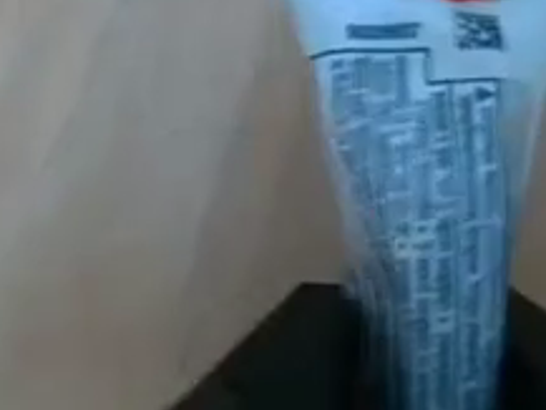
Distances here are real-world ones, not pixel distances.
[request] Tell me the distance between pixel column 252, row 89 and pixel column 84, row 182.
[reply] 0.025 meters
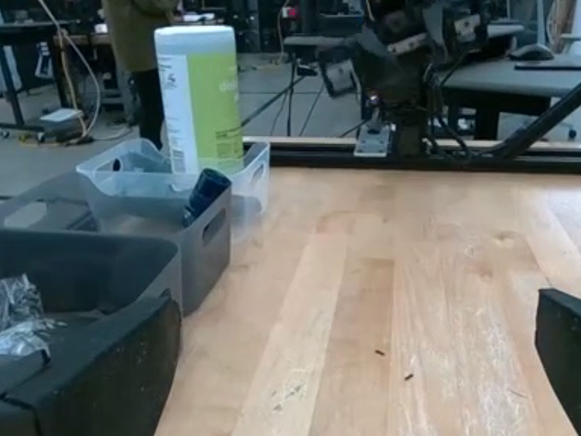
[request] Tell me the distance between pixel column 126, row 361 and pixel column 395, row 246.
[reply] 0.463 meters
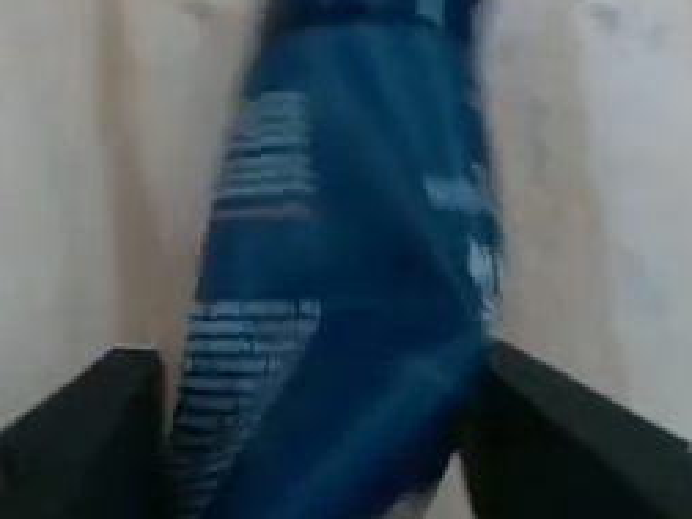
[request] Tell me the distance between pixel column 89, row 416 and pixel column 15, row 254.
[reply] 0.039 meters
